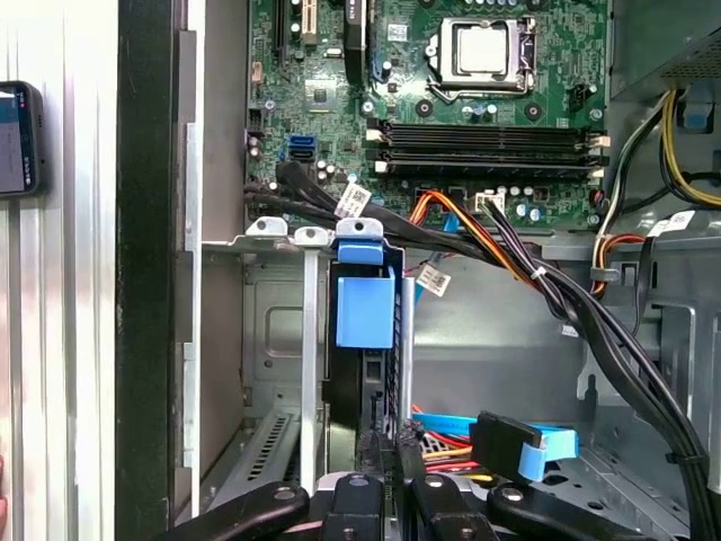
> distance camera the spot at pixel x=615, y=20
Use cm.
Looks like 30.7 cm.
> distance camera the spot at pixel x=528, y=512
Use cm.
10.0 cm.
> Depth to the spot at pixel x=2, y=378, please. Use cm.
About 32.2 cm.
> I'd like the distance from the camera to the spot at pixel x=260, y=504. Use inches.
Close to 4.0 in.
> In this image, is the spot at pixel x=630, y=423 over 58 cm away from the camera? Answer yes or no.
no
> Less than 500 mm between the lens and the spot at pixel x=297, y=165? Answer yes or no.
yes
